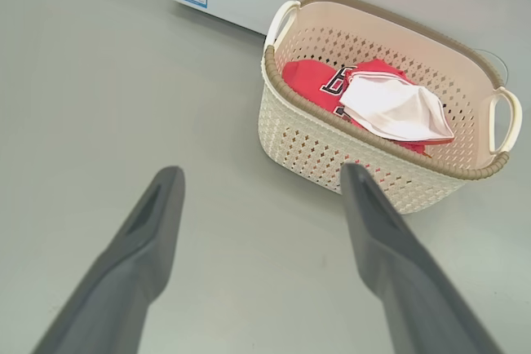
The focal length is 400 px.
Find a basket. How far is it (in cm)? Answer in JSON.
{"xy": [334, 29], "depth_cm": 53.4}
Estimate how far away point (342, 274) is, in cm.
44.3
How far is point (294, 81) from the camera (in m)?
0.52
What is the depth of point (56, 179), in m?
0.43
